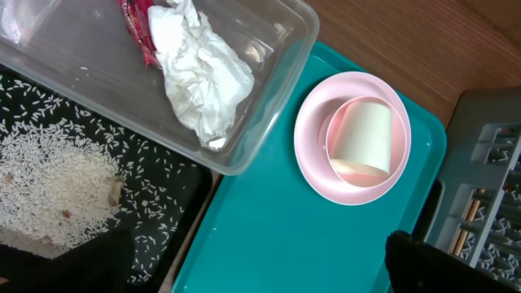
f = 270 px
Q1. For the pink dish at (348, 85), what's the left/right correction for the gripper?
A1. Right: 124 millimeters

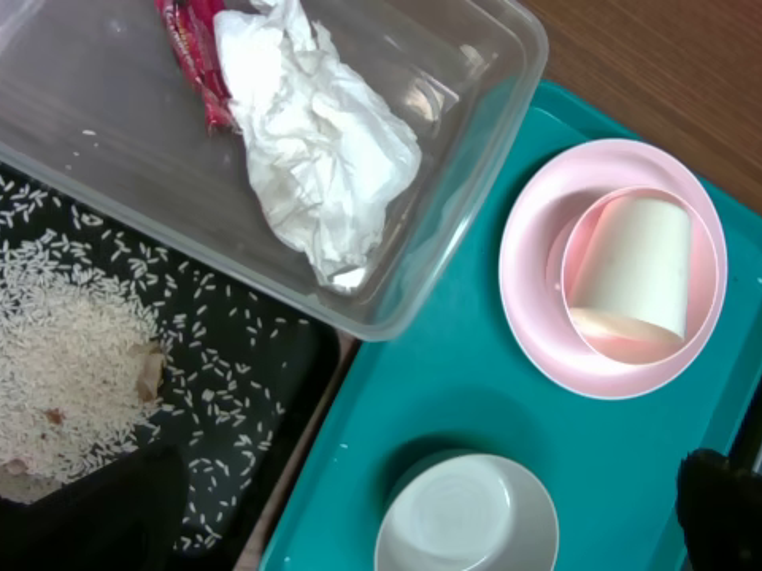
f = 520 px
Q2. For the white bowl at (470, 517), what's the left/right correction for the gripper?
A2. Right: 26 millimeters

